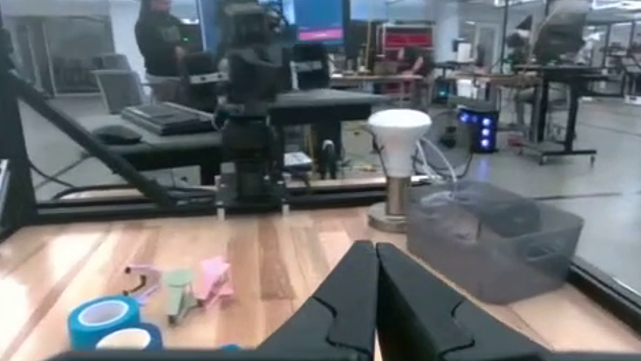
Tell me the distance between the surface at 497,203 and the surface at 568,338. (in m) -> approx 0.239 meters
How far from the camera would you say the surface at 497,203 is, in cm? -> Estimated at 62.7 centimeters.
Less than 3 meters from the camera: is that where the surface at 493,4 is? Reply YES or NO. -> NO.
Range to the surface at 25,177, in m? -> About 0.702 meters.
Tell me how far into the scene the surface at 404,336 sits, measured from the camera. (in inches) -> Estimated at 3.0 inches.
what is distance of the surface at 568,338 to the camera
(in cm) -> 42.0 centimeters from the camera.
